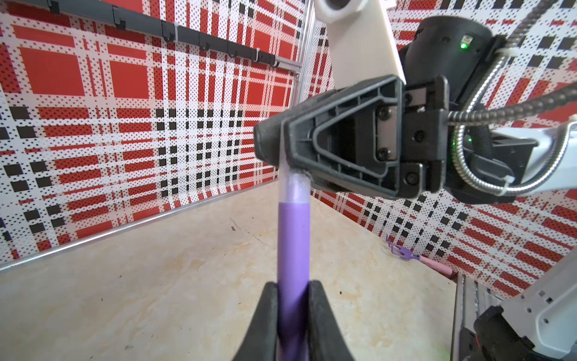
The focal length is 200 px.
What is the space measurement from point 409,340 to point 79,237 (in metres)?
0.803

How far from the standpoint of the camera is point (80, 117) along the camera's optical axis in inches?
16.68

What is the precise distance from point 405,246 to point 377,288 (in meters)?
0.267

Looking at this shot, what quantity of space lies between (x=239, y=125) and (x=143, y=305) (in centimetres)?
54.3

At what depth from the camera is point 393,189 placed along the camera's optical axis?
119 mm

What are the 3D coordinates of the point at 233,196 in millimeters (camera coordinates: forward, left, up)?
(752, 214, -64)

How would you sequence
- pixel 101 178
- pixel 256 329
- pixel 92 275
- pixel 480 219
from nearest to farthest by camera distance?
pixel 256 329, pixel 92 275, pixel 101 178, pixel 480 219

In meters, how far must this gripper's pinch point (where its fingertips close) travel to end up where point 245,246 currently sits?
0.491

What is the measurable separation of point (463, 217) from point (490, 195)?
532 mm

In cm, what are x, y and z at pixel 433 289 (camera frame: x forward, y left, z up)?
(54.8, -38.4, -28.2)

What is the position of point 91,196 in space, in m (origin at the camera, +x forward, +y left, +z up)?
(0.497, 0.492, -0.042)

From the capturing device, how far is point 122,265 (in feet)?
1.444

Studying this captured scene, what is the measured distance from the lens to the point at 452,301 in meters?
0.524

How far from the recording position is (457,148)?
0.132 meters

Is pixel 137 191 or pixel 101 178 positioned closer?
pixel 101 178

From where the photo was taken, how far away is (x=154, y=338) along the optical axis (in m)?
0.340

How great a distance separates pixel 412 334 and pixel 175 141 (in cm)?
74.5

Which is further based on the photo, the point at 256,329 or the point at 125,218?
the point at 125,218

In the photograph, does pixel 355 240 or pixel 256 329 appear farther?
pixel 355 240

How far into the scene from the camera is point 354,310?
452 mm

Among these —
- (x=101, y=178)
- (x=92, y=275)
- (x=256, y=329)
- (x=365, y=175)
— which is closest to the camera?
(x=256, y=329)

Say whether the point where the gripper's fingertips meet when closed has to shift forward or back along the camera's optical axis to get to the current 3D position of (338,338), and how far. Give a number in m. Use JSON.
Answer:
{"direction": "back", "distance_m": 0.040}

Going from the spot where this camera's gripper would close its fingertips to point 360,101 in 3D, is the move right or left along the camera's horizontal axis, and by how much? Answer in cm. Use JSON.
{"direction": "right", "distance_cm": 3.5}

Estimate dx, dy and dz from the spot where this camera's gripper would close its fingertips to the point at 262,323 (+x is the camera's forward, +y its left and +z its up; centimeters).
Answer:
(-3.3, 0.9, 0.9)

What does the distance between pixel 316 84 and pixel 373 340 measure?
2.447 feet

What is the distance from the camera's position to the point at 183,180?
2.186 feet

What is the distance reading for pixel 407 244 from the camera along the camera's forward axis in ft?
2.322
